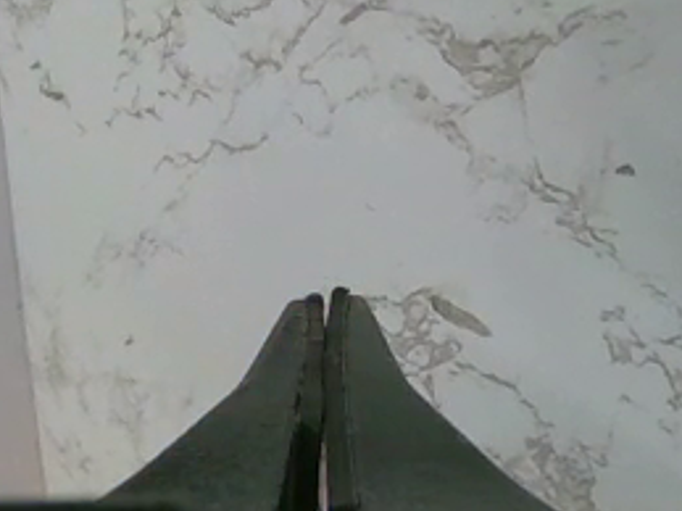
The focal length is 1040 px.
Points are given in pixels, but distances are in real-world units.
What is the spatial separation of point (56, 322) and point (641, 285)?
31.0cm

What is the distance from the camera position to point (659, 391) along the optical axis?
0.678ft

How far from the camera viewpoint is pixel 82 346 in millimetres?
434

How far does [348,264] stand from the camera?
275mm

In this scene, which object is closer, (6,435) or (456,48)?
(456,48)

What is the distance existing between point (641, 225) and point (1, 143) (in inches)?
12.66

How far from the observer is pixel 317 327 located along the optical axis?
129mm

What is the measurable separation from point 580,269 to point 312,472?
5.36 inches

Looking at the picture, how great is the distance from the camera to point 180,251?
34.5 cm

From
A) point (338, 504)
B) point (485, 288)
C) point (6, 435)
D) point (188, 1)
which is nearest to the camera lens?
point (338, 504)

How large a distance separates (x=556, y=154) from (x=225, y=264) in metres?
0.142

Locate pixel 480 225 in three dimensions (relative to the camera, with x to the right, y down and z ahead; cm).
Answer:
(3.1, -0.7, 23.2)

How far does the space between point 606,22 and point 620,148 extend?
0.080 ft

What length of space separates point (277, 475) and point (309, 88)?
19.2 centimetres

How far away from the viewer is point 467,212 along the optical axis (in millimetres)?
234

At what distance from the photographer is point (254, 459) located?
8.8cm

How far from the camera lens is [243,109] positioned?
0.293 m

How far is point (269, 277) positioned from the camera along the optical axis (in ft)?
1.008

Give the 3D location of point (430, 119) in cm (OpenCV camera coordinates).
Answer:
(2.0, -3.1, 23.5)

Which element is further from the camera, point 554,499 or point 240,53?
point 240,53

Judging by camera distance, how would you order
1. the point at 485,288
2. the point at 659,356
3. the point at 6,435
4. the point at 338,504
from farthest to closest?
the point at 6,435, the point at 485,288, the point at 659,356, the point at 338,504

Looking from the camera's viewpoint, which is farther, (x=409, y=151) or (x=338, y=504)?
(x=409, y=151)

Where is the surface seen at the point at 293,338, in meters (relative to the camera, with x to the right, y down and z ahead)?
(-0.006, 0.010, 0.124)
